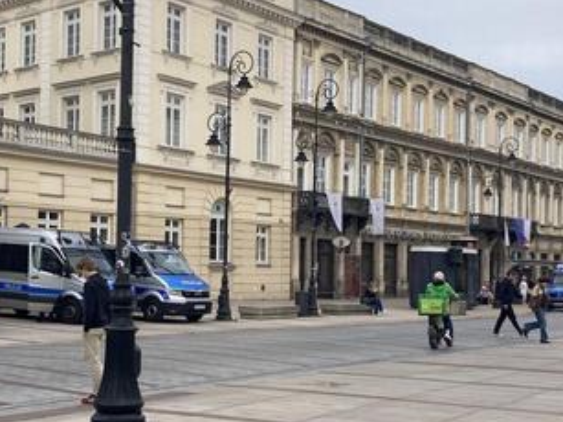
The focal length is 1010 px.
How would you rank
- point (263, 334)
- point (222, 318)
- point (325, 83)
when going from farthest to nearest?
point (325, 83) → point (222, 318) → point (263, 334)

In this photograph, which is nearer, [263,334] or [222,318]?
[263,334]

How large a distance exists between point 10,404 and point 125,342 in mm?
3288

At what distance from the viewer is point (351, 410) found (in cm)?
1182

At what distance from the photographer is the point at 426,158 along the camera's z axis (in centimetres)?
5963

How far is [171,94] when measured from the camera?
41.9 m

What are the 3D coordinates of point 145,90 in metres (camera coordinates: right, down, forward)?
(-5.39, -4.76, 40.36)

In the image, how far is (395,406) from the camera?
39.9 ft

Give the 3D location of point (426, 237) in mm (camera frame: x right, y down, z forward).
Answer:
(8390, 1550, 58773)

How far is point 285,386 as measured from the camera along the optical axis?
47.1 feet

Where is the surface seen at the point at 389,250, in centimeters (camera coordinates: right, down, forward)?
(602, 220, 5638)

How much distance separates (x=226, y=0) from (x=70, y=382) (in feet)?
105

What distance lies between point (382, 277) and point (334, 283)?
4.13 metres

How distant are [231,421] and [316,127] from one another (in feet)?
121

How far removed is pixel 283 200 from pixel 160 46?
10.3 meters

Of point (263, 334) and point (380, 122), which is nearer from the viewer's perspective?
point (263, 334)

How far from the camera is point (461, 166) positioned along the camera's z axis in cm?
6350

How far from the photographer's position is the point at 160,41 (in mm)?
40813

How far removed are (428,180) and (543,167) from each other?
1839 cm

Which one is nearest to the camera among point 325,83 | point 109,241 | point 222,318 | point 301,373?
point 301,373

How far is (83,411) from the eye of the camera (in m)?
11.5

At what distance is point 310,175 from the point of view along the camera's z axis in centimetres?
5002
